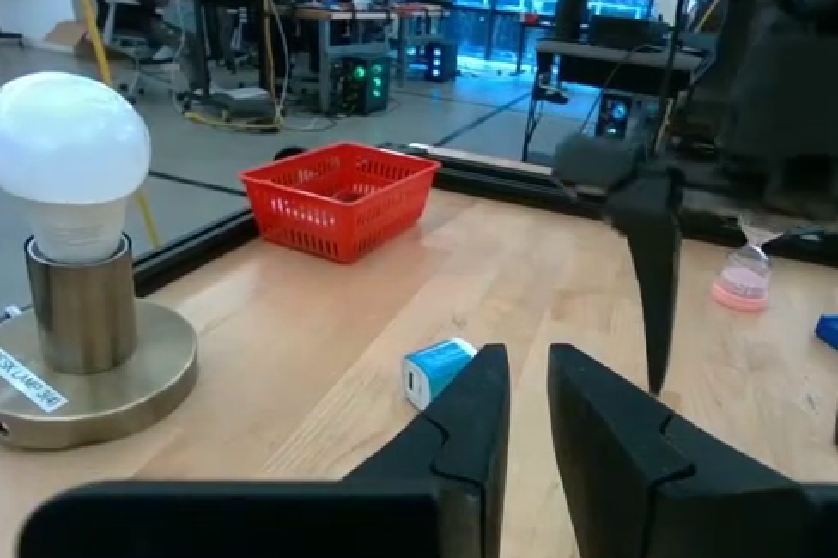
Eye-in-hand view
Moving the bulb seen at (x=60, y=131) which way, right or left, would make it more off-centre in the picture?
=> Left.
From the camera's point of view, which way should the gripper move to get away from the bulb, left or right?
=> Right.
